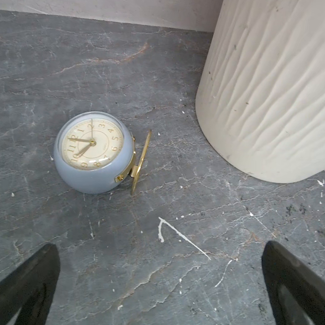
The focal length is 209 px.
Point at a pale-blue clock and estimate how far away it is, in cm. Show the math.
Position in the image: (93, 155)
Endpoints: (93, 111), (93, 193)
Span in pixels = 193 - 111 = 82 px
Actual span ≈ 8.6 cm
Depth = focal length · actual span / span in pixels = 209 · 8.6 / 82 = 21.9 cm
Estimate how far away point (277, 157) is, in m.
0.238
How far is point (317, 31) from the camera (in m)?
0.140
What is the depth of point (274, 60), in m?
0.172
